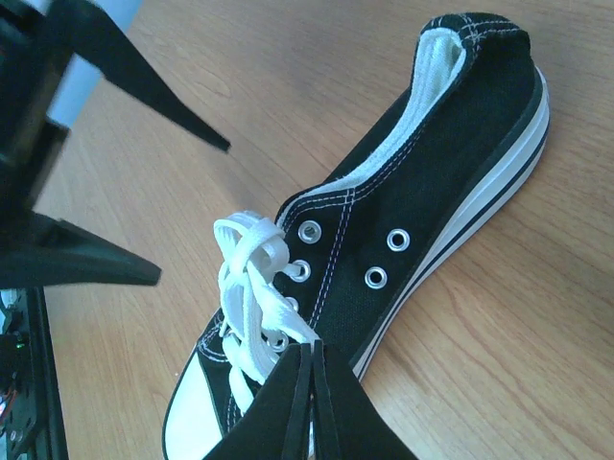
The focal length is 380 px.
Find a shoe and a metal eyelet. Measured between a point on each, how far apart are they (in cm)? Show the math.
Shoe: at (327, 273), depth ≈ 15.8 cm
Metal eyelet: at (397, 240), depth ≈ 14.8 cm
Difference in the image plane ≈ 3.1 cm
Depth difference = 15.8 − 14.8 = 1.0 cm
Total distance = √(difference in the image plane² + depth difference²) = √(3.1² + 1.0²) = 3.3 cm
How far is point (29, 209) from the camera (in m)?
0.189
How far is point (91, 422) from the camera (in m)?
0.313
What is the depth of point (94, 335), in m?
0.347
